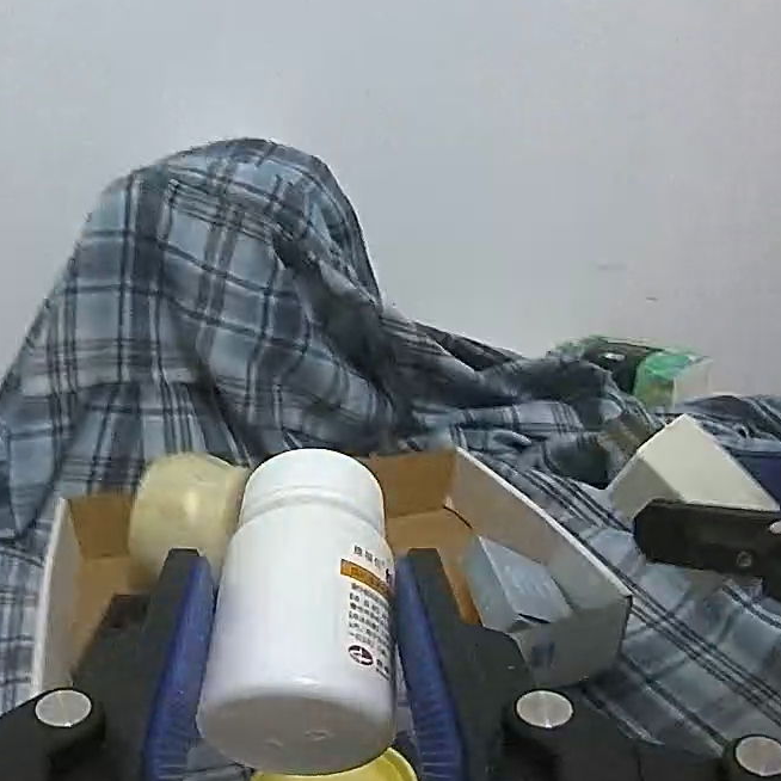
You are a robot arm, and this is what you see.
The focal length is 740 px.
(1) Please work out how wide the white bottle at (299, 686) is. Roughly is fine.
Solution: 3 cm.
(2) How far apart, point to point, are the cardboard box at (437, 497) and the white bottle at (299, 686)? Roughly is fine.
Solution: 36 cm.
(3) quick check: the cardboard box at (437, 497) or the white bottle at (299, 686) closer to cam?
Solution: The white bottle.
